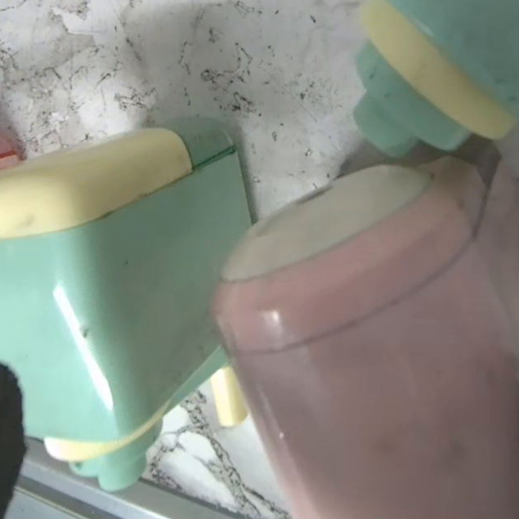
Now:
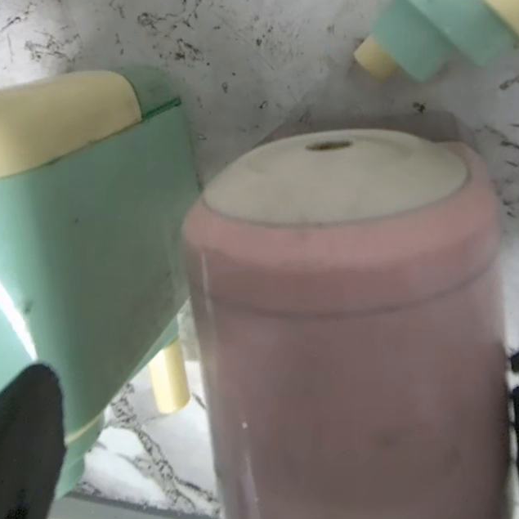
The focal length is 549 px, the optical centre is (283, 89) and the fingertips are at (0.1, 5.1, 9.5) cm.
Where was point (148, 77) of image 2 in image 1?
[206, 128]
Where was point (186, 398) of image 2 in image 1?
[243, 413]
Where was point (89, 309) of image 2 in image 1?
[139, 335]
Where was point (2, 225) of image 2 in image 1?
[67, 266]
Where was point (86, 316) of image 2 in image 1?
[135, 341]
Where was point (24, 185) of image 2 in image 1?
[84, 234]
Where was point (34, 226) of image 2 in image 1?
[92, 267]
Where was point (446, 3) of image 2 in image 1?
[400, 99]
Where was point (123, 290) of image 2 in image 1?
[171, 319]
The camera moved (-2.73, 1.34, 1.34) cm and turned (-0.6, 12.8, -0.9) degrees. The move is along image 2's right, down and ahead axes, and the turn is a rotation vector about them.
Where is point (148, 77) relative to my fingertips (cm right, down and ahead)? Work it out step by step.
In image 1: (206, 128)
Lens distortion: small
With the camera's turn undone = (206, 128) rotated by (0.6, -12.8, 0.9) degrees = (74, 122)
Shift in x = 74 - 148 = -74 px
Pixels from centre = 74 - 283 = -209 px
Depth = (focal length × move right - pixels from centre × move ahead) / shift = (549 × (-2.73) - (-209) × 1.34) / (-74) = (-1498.77 - (-280.06)) / (-74) = -1218.71 / (-74) = 16.5 cm
Right of the camera = (x - centre x) × depth / focal length = (148 - 283) × 16.5 / 549 = -4.1 cm
Down from the camera = (y - centre y) × depth / focal length = (77 - 89) × 16.5 / 549 = -0.4 cm
Offset = (right, down, depth) - fingertips = (-4.1, -0.4, 16.5) - (0.1, 5.1, 9.5) = (-4.2, -5.5, 7.0) cm
Is that point where the fingertips would close? no
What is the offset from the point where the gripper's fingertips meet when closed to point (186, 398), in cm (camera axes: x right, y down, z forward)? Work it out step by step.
In image 1: (243, 413)
Lens distortion: small
With the camera's turn undone = (243, 413) rotated by (0.6, -12.8, 0.9) degrees = (111, 418)
Shift in x = 111 - 186 = -75 px
Pixels from centre = 111 - 283 = -172 px
Depth = (focal length × move right - pixels from centre × move ahead) / shift = (549 × (-2.73) - (-172) × 1.34) / (-75) = (-1498.77 - (-230.48)) / (-75) = -1268.29 / (-75) = 16.9 cm
Right of the camera ≈ -3.0 cm
Down from the camera ≈ 8.9 cm
Offset = (right, down, depth) - fingertips = (-3.0, 8.9, 16.9) - (0.1, 5.1, 9.5) = (-3.1, 3.8, 7.4) cm
Is that point where the fingertips would close? no
